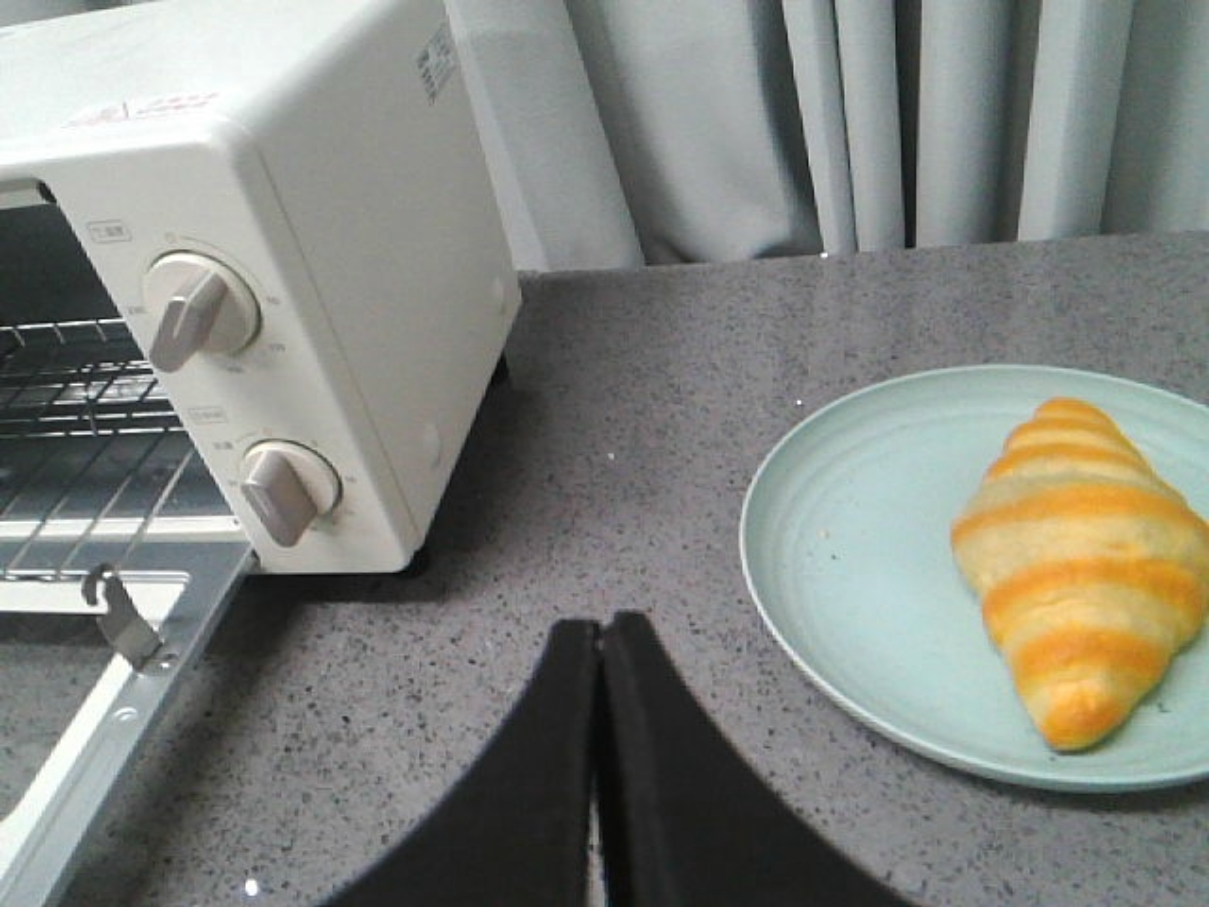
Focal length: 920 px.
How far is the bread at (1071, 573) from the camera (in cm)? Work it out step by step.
Real size ~ 7.8 cm
Endpoints: (993, 646), (1168, 484)
Apparent size = sqrt((1168 - 993)**2 + (646 - 484)**2) = 238 px
Depth = focal length * real size / apparent size = 920 * 7.8 / 238 = 30.2 cm
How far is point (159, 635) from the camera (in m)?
0.346
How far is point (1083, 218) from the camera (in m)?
0.531
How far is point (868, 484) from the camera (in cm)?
39.2
